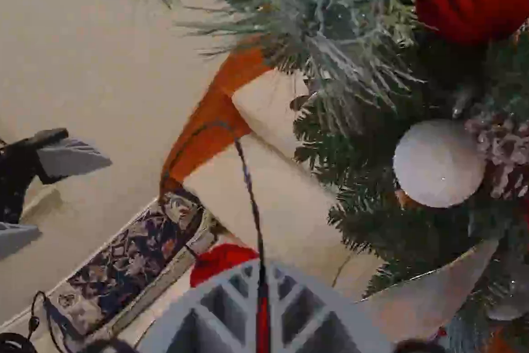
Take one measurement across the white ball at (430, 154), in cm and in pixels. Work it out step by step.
True span ≈ 6.7 cm
Opposite edges: (411, 127), (463, 200)
Span in pixels = √((463 − 411)² + (200 − 127)²) = 90 px
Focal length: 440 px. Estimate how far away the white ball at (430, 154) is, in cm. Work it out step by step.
Depth = focal length × true span ÷ span in pixels = 440 × 6.7 ÷ 90 = 32.8 cm
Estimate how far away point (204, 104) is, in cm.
183.3
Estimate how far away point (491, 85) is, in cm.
24.8
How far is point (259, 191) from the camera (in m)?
1.624
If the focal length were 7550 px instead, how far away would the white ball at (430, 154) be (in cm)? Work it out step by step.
Depth = focal length × true span ÷ span in pixels = 7550 × 6.7 ÷ 90 = 562.1 cm
